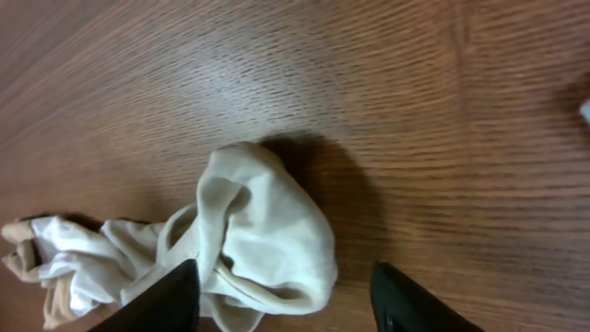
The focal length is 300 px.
need to line the fingers up with the cloth at (256,236), which way, left or right?
Answer: left
Guess how far the cloth at (256,236) is from the lens. Answer in cm. Leave out the unit.
Answer: 12.9
